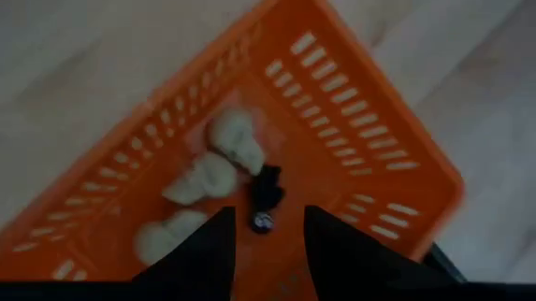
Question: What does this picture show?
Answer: A dim, blurry view looks down into an orange slotted basket holding a few pale, rounded items and a small dark one, with dark gripper fingers at the bottom edge.

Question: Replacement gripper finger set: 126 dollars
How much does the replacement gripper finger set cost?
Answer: It costs 126 dollars.

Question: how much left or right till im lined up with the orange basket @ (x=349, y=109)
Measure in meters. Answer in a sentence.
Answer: Centering the tool tip on the orange basket @ (x=349, y=109) calls for a sideways translation of 0.038 m right.

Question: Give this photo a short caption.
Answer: Gripper over a basket of small items

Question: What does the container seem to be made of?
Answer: It seems to be made of plastic.

